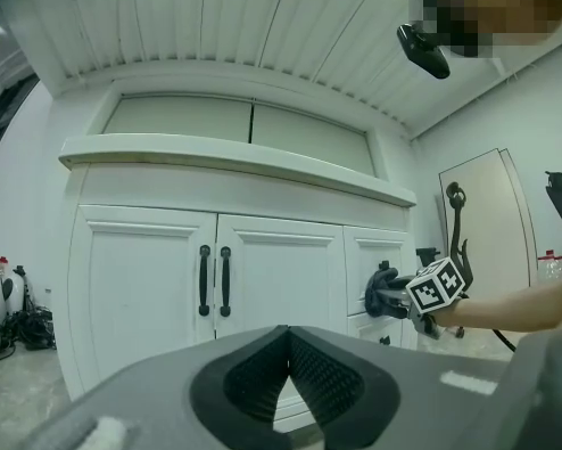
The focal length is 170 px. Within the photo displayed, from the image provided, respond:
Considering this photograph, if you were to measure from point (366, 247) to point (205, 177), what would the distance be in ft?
1.351

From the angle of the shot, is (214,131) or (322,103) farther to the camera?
(322,103)

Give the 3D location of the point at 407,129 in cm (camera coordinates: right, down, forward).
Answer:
(229.5, -182.0, 256.0)

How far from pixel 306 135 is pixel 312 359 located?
226.0 cm

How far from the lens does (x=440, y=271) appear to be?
0.225 m

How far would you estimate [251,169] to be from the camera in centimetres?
33.8

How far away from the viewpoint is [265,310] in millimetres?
293

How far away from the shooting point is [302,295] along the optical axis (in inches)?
12.81

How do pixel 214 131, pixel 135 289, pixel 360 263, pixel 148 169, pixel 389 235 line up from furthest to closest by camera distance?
pixel 214 131 → pixel 389 235 → pixel 360 263 → pixel 148 169 → pixel 135 289

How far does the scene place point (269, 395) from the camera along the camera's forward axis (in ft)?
0.227

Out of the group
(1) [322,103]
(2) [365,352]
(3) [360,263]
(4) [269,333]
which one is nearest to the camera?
(2) [365,352]

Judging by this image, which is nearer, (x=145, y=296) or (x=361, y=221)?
(x=145, y=296)

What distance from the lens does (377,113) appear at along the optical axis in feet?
7.659

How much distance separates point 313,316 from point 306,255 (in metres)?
0.128

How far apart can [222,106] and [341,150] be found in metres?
1.540

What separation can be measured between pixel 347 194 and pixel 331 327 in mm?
330

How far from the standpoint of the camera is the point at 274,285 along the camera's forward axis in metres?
0.313

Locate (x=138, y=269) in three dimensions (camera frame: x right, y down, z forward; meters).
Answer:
(-0.242, 0.069, 0.237)

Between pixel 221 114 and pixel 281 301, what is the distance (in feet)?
6.788

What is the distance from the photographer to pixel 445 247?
2036 mm

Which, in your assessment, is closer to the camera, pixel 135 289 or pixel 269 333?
pixel 269 333

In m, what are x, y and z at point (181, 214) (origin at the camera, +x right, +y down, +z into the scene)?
(-0.176, -0.021, 0.284)

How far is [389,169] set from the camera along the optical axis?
82.07 inches
